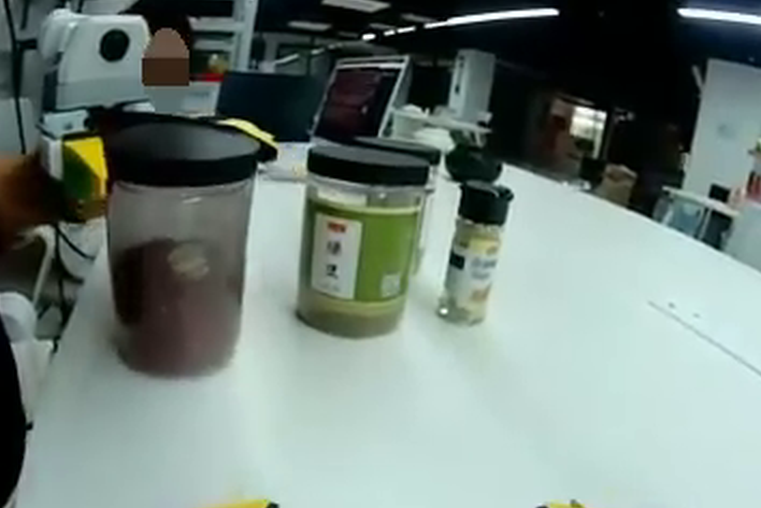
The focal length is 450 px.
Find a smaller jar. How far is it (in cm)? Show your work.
Pixel: (364, 194)
Edges: (303, 234), (416, 251)
Apparent size = √((416 − 303)² + (251 − 234)²) = 114 px
Real size ≈ 7.6 cm
Depth = focal length × real size ÷ apparent size = 450 × 7.6 ÷ 114 = 30.0 cm
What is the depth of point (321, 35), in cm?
503.5
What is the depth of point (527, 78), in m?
5.015
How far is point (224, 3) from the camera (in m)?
2.971
